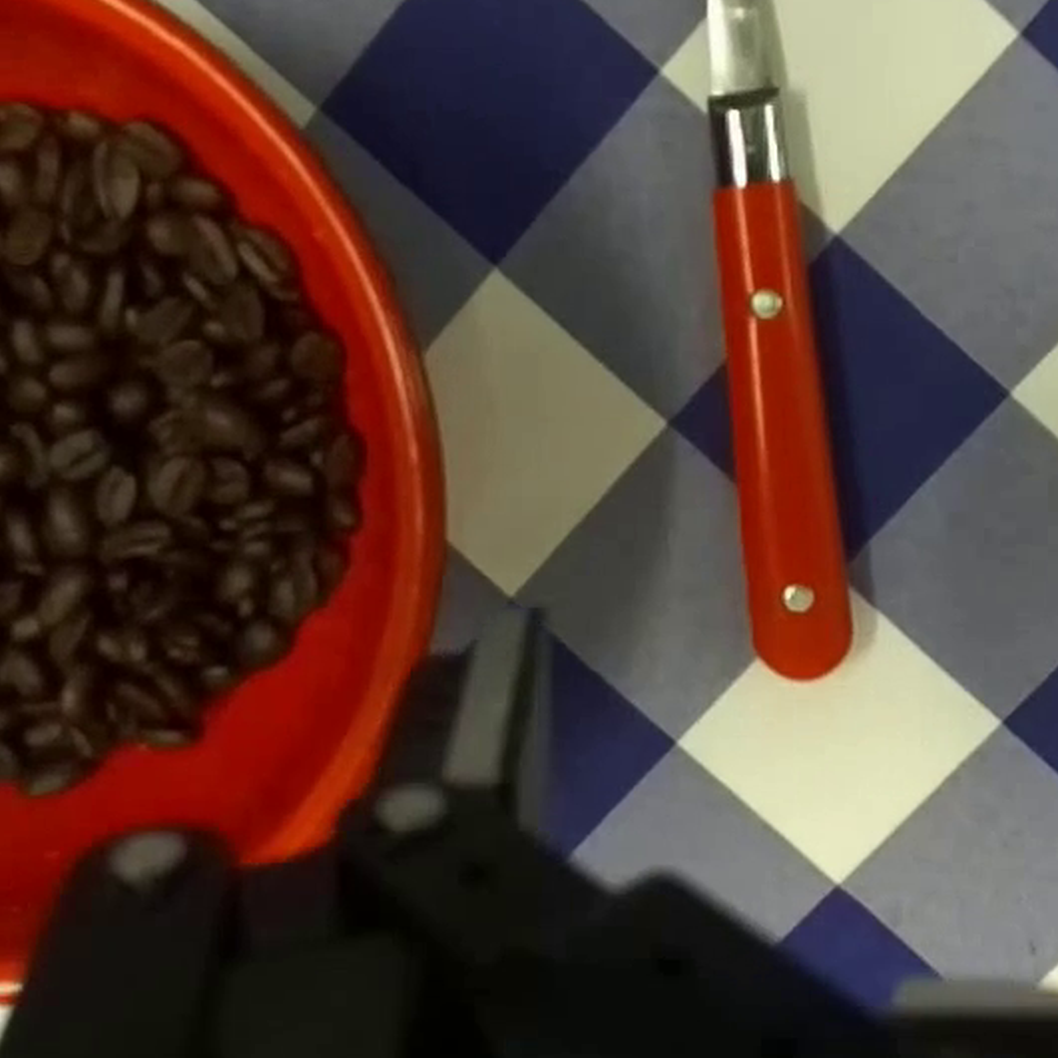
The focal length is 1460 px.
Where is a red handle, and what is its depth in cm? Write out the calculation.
Pixel: (776, 393)
Edge pixels: (757, 183), (806, 677)
Size in pixels = √((806 - 757)² + (677 - 183)²) = 496 px
Real size ≈ 8.4 cm
Distance = focal length × real size / size in pixels = 1460 × 8.4 / 496 = 24.7 cm
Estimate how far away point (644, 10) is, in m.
0.24
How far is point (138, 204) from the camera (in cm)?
24.0
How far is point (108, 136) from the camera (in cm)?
23.8
